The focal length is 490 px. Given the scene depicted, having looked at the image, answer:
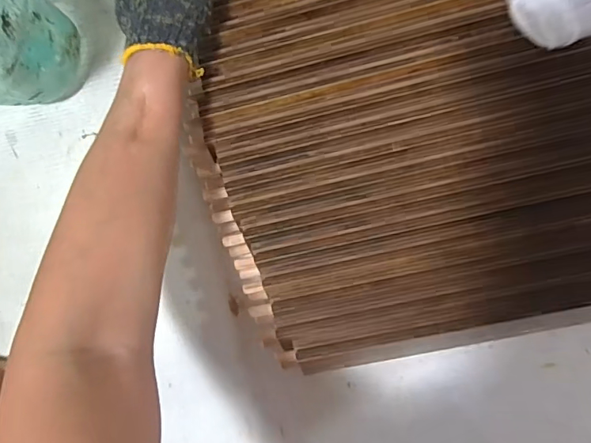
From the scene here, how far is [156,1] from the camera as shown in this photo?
28.1 centimetres

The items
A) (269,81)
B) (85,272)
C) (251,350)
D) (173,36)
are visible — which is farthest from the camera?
(251,350)

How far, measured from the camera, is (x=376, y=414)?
0.42 meters

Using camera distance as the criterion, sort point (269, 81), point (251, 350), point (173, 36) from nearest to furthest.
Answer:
point (173, 36), point (269, 81), point (251, 350)

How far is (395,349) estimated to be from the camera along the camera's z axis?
37.9 cm

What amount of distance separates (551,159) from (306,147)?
0.16 metres

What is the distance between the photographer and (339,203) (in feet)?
1.16

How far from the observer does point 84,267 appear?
0.813 ft

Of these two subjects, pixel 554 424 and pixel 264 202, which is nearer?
pixel 264 202

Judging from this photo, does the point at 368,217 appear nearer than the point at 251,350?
Yes

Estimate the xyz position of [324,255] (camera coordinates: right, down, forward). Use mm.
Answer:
(18, 22, 357)

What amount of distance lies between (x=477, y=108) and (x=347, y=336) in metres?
0.18

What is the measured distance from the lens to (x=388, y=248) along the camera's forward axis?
0.35m

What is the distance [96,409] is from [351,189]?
211mm

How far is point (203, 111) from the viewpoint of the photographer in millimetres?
339

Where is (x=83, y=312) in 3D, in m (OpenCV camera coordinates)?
(-0.107, 0.045, 0.242)

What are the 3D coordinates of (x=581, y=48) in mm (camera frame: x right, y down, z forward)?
(184, -115, 340)

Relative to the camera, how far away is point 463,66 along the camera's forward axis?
0.34m

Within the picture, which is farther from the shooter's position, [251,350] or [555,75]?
[251,350]

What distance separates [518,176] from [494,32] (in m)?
0.10

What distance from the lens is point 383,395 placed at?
42.2cm

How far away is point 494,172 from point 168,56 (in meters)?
0.23

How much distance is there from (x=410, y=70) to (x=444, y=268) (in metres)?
0.14
